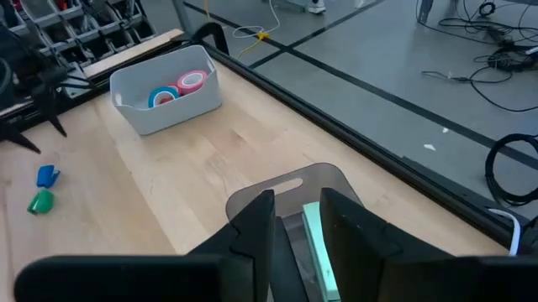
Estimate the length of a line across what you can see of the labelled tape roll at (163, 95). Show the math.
Real span: about 5.9 cm
Opposite edges: (148, 100), (177, 89)
Span in the image = sqrt((177 - 148)^2 + (100 - 89)^2) = 31 px
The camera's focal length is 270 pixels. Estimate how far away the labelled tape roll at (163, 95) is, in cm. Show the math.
Distance from the camera = focal length * real span / span in the image = 270 * 5.9 / 31 = 51.4 cm
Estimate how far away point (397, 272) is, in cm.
5.3
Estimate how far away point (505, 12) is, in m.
2.23
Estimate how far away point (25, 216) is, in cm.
43.4
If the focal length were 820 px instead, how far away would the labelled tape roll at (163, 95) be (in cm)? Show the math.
Distance from the camera = focal length * real span / span in the image = 820 * 5.9 / 31 = 156.1 cm
